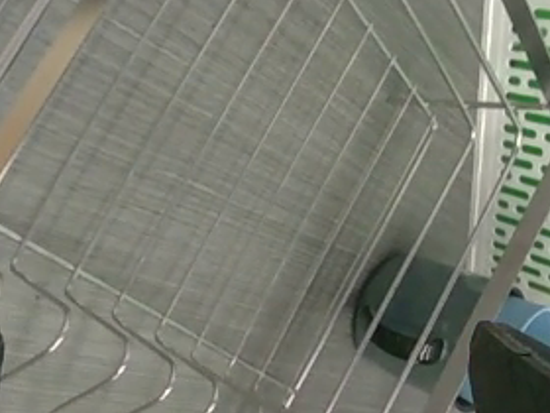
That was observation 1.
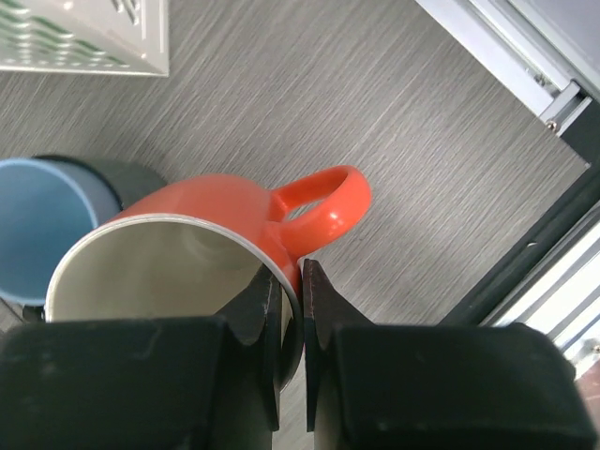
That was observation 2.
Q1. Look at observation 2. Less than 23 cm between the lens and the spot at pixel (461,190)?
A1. No

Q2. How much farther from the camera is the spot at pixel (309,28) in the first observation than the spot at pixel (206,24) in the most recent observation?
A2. 15.0 cm

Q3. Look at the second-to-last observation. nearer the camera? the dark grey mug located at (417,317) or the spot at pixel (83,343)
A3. The spot at pixel (83,343)

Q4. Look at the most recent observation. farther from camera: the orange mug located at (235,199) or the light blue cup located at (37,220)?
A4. The light blue cup

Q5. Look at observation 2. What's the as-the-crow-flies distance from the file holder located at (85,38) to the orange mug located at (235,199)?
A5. 15.3 cm

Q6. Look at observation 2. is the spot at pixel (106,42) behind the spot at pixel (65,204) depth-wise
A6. No

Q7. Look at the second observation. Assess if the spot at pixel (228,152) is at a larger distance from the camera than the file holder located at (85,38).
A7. Yes

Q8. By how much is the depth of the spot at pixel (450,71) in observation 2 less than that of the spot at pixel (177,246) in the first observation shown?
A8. 11.9 cm

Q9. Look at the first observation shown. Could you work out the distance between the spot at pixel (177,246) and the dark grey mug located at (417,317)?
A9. 16.6 cm

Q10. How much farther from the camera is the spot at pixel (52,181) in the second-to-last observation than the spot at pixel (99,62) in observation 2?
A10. 8.0 cm

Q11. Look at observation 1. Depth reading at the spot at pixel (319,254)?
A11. 48.8 cm

